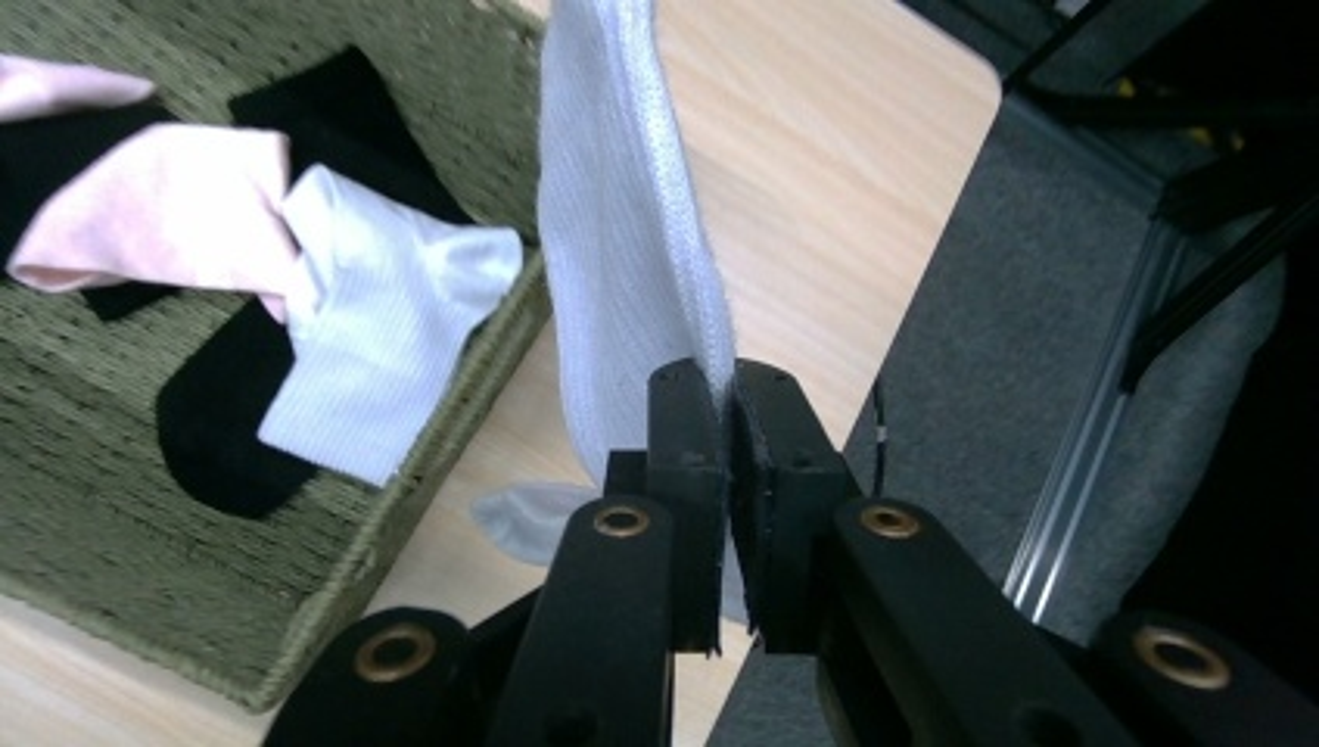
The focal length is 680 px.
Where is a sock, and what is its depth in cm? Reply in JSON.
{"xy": [405, 278], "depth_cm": 31.5}
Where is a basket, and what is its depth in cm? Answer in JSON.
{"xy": [222, 592], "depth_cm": 28.6}
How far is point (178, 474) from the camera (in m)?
0.310
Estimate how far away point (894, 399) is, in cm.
107.7
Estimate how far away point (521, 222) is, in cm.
36.3
